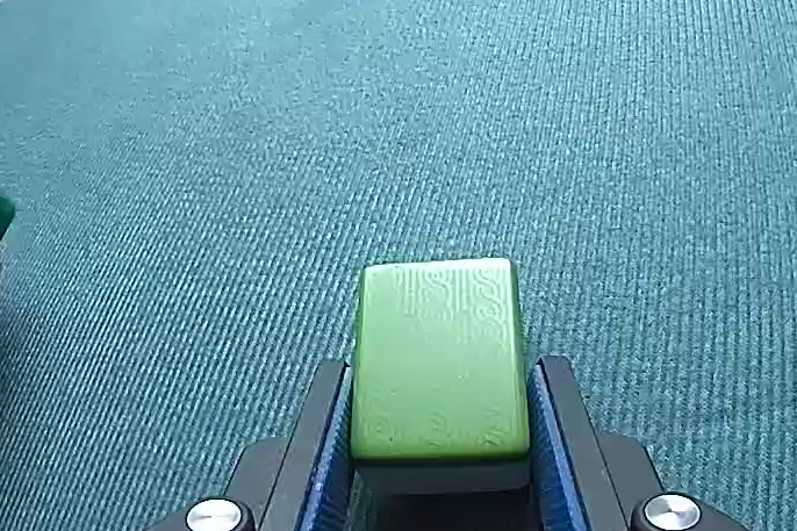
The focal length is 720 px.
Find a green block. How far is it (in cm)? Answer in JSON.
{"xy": [440, 365], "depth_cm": 11.5}
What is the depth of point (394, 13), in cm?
23.1
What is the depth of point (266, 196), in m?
0.187
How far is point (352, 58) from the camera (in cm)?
21.9
